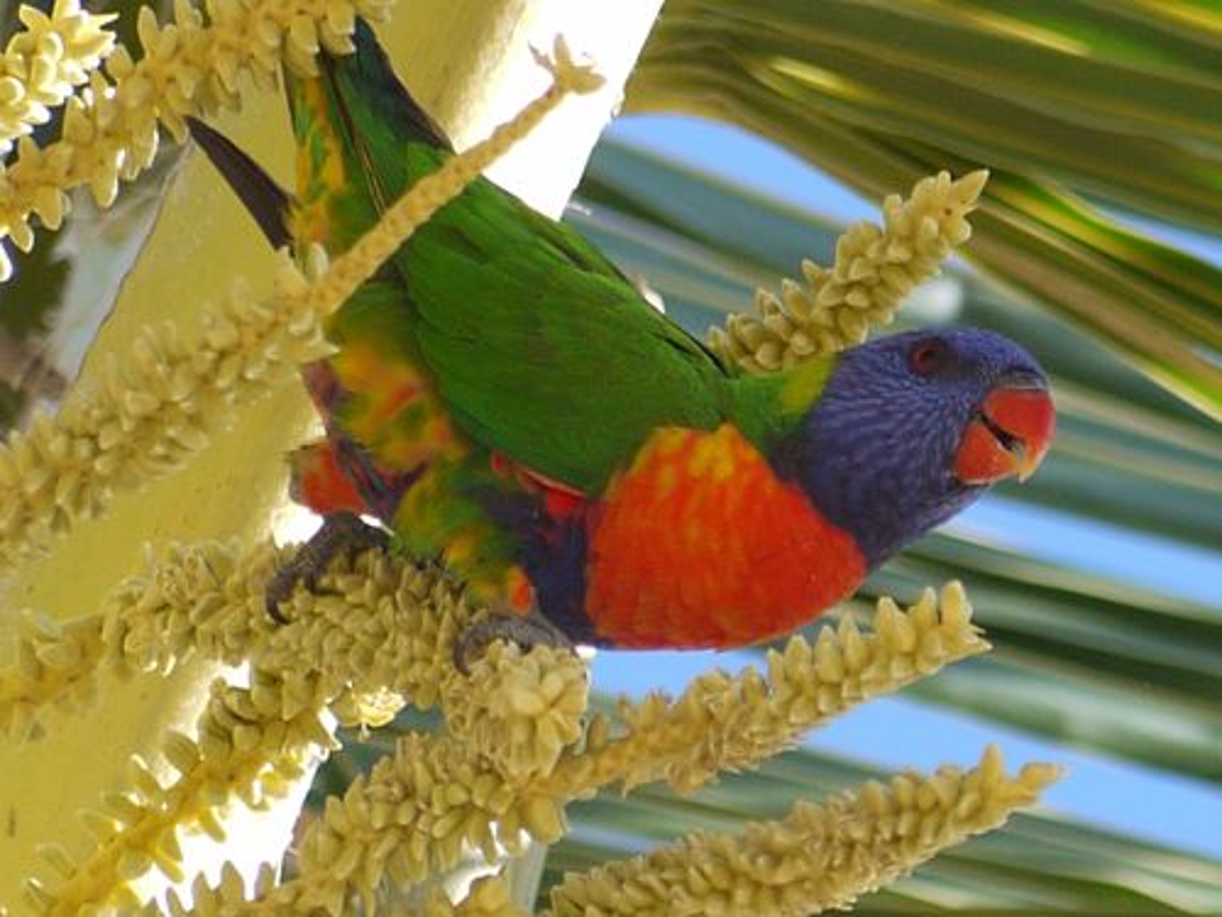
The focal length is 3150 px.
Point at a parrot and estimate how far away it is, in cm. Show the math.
Location: (602, 412)
Edges: (191, 125), (917, 536)
Apparent size = √((917 - 191)² + (536 - 125)²) = 834 px
Actual size ≈ 20.5 cm
Depth = focal length × actual size / apparent size = 3150 × 20.5 / 834 = 77.4 cm
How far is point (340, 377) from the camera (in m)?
0.759
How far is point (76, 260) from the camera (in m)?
0.696
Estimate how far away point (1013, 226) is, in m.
0.816
